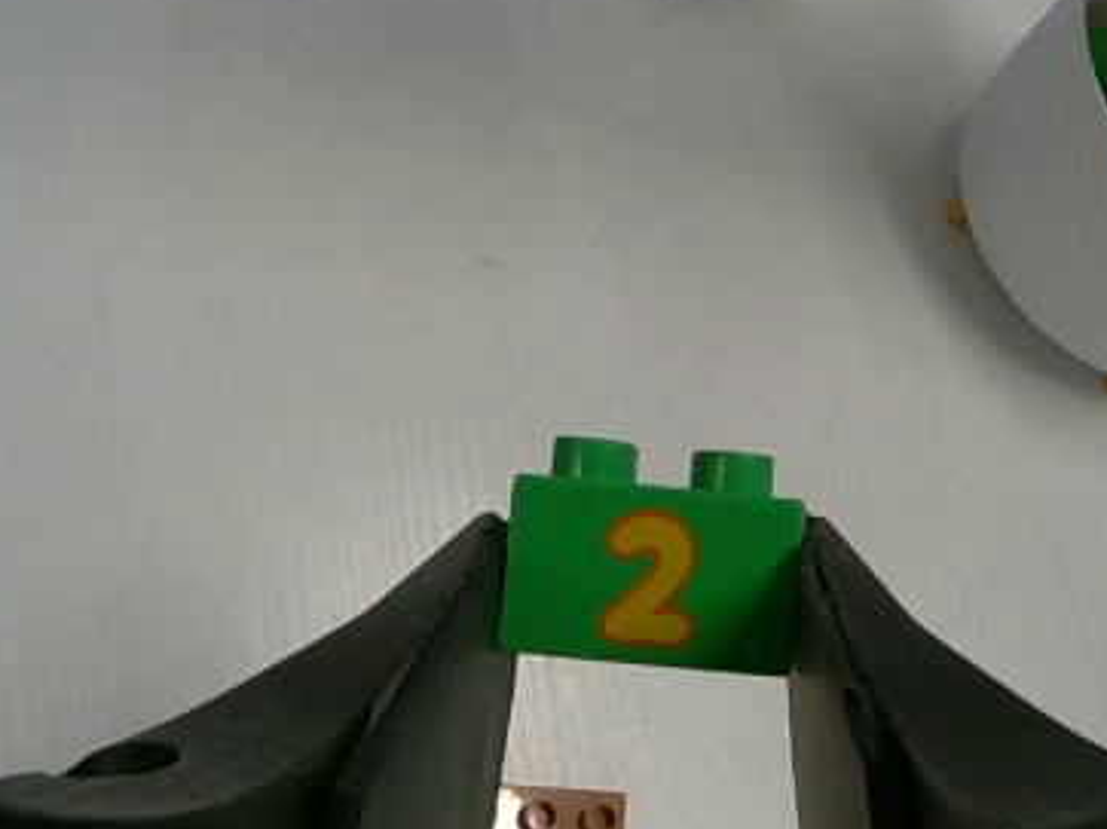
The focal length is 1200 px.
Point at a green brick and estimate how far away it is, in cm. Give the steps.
Location: (637, 576)
Opposite edges: (508, 541), (797, 568)
Apparent size = sqrt((797 - 508)^2 + (568 - 541)^2) = 290 px
Real size ≈ 3.2 cm
Distance = focal length * real size / apparent size = 1200 * 3.2 / 290 = 13.2 cm
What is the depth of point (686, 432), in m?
0.38
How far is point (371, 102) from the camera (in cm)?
37.9
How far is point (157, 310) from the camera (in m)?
0.33
